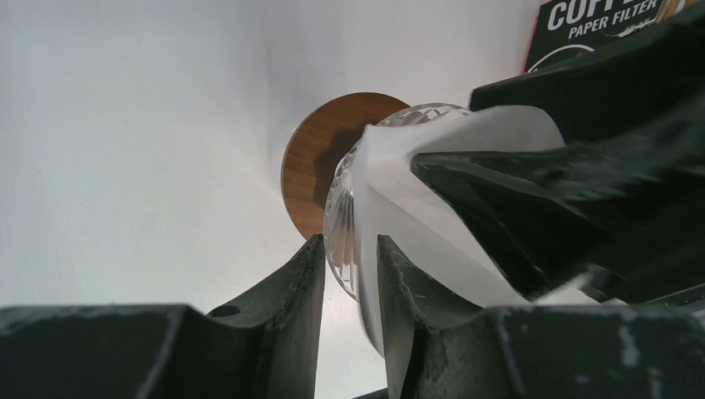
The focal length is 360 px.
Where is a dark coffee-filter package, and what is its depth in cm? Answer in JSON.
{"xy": [599, 20], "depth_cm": 32.6}
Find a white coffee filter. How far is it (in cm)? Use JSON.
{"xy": [391, 191], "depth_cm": 15.3}
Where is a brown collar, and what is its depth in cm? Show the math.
Pixel: (316, 159)
Edges: (287, 211), (369, 92)
Span in the image = √((369 - 287)² + (211 - 92)²) = 145 px
Physical span ≈ 8.1 cm
Depth = focal length × physical span / span in the image = 360 × 8.1 / 145 = 20.1 cm
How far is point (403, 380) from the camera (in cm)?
7.1
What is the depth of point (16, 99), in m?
0.27
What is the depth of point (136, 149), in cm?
29.6
